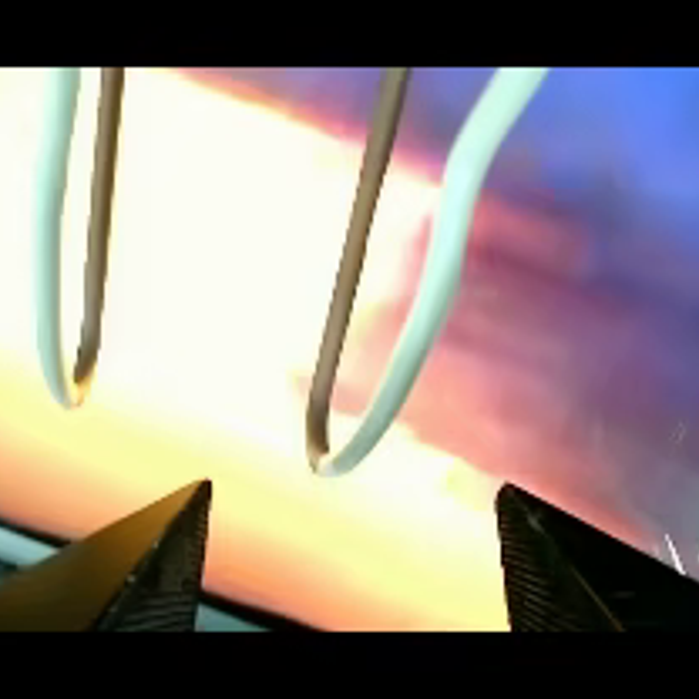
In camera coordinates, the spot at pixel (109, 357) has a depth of 26.5 centimetres.
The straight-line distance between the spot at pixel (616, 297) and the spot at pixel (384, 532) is 10.4 centimetres.
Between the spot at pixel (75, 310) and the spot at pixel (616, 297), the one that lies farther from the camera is the spot at pixel (75, 310).
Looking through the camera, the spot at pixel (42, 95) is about 24.3 centimetres away.
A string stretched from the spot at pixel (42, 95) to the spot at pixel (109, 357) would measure 8.4 centimetres.
